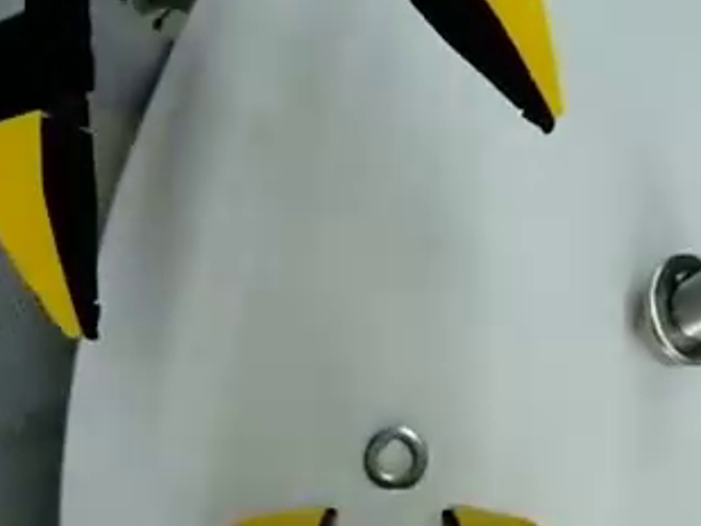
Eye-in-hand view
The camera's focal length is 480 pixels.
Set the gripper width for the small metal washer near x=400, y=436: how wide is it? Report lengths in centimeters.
1.9
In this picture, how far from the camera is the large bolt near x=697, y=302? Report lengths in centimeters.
11.6
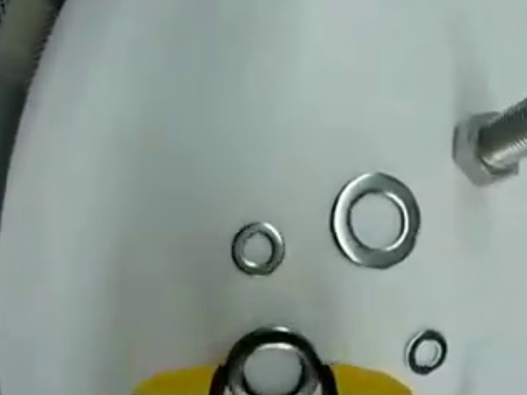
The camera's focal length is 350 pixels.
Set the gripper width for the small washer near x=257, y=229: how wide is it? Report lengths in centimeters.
1.9
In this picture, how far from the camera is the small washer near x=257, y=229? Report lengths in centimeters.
12.9
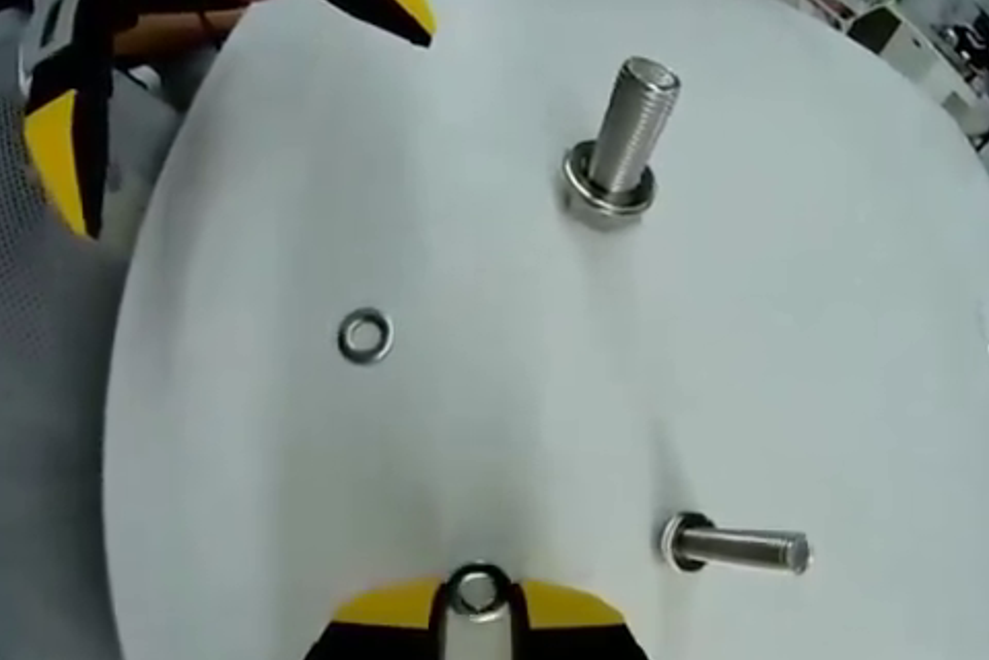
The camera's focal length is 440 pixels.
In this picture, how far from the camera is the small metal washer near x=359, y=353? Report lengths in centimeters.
14.2
